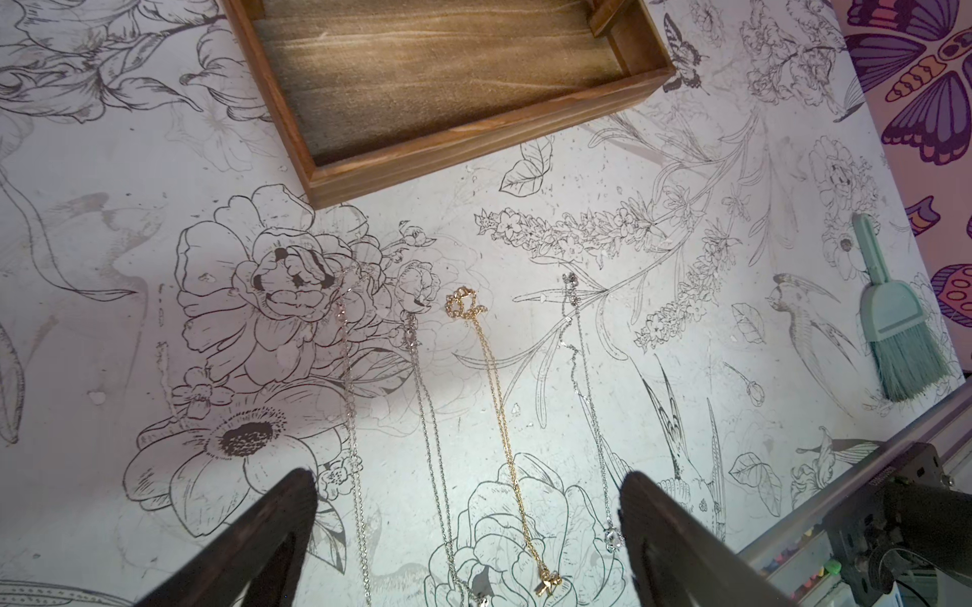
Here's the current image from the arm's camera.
[request] Looking at the image, how far left or right of the fingertips is the pendant located at (612, 542), in cm? Just the number. Use signs: + is right.
[reply] 9.8
[request] What distance along the pointing axis separates the jaws from the pendant located at (612, 542), in cm? Just the number.
[reply] 7.4
[request] As viewed from the wrist camera, by how much is the pendant located at (612, 542) above or below the gripper's line, in cm? Just the number. Count down as positive.
[reply] 15.7
